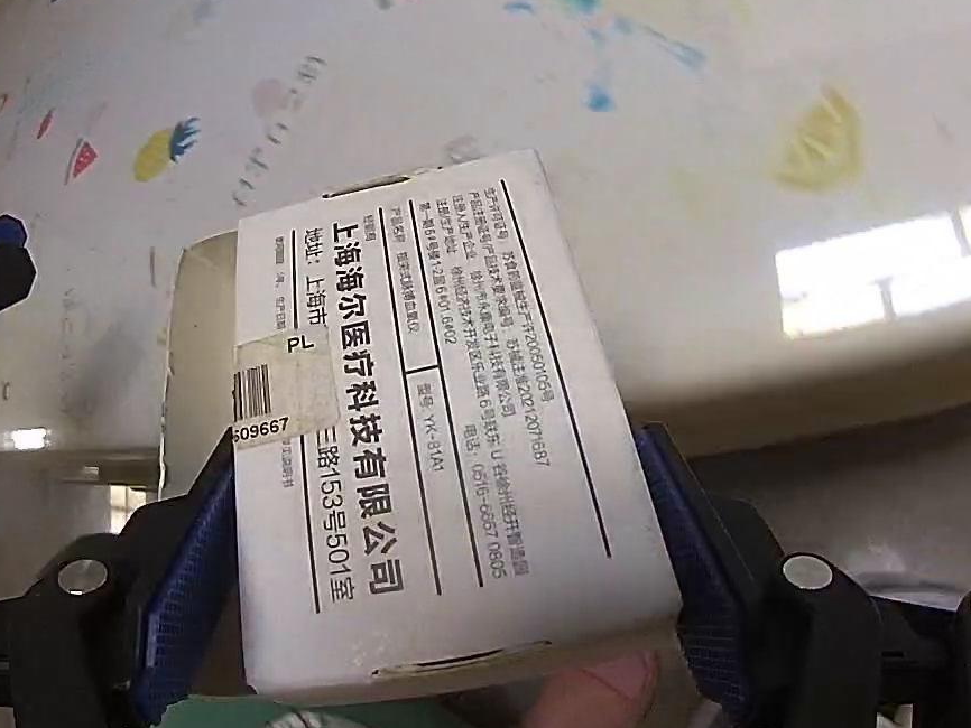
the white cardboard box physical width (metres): 0.058
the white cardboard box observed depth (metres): 0.098
